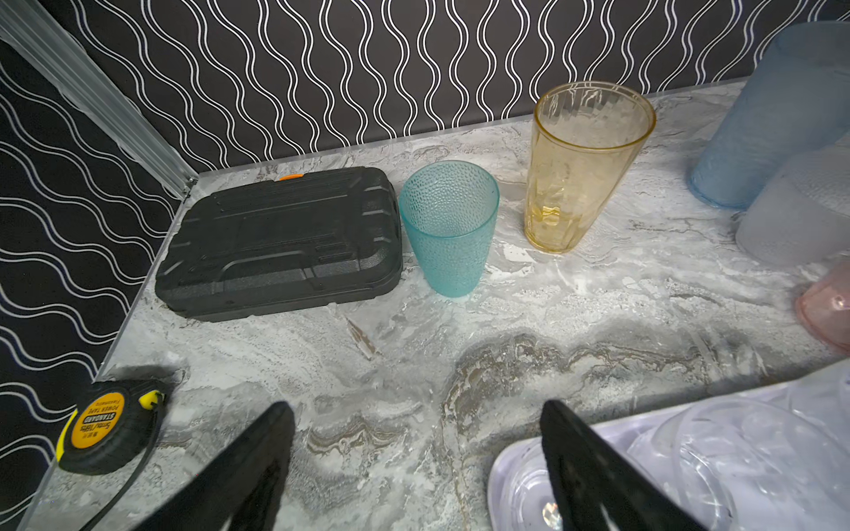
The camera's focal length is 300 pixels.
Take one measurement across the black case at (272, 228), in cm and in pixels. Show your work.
Physical size ≈ 14.8 cm
Opposite edges: (266, 181), (285, 310)
Size in pixels = √((285 - 266)² + (310 - 181)²) = 130 px
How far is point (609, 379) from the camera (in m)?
0.250
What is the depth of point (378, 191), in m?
0.319
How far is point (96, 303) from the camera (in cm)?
38.6
